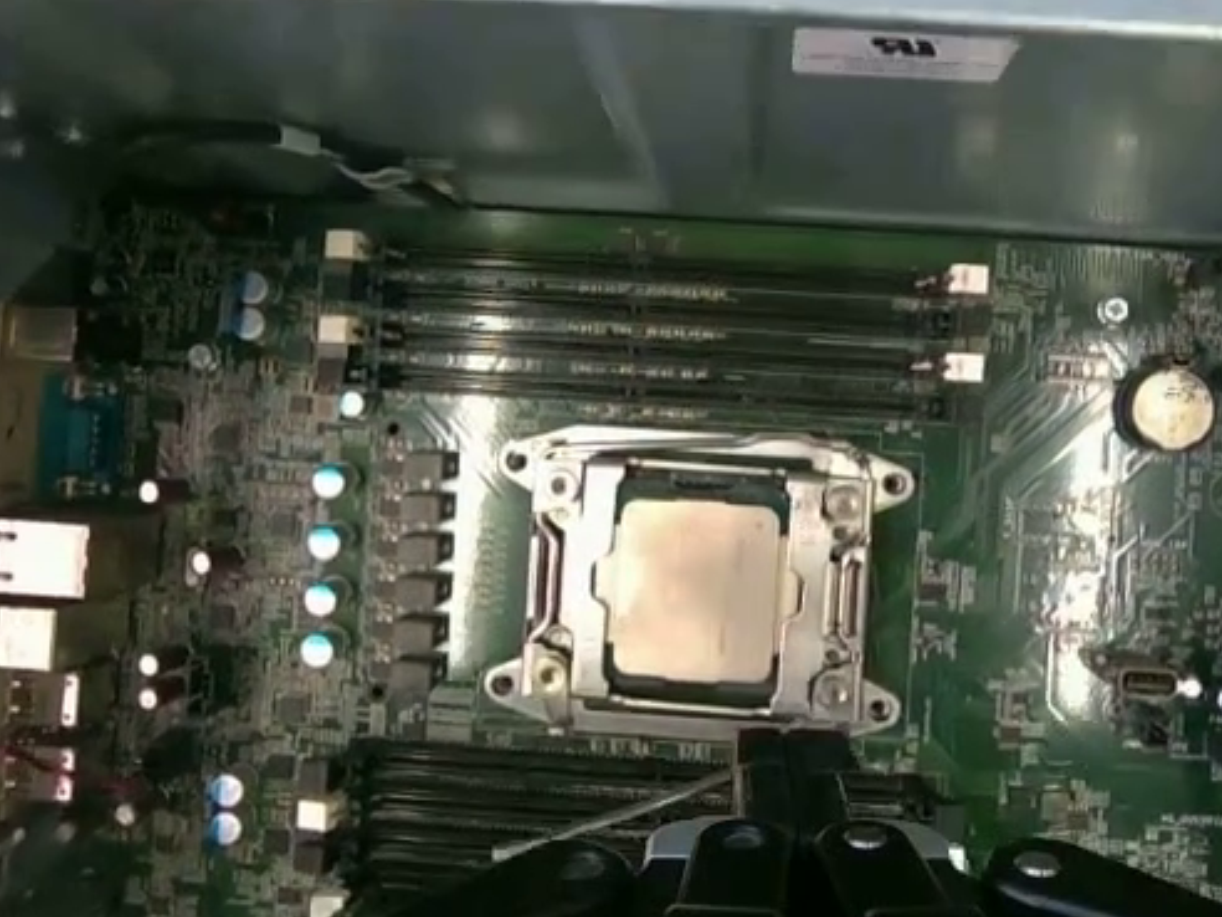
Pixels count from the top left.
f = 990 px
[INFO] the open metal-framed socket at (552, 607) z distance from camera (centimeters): 24.3
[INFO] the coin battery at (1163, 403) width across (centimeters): 2.4
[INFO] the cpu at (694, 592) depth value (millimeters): 240
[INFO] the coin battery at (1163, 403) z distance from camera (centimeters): 24.1
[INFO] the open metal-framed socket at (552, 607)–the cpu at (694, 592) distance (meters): 0.036
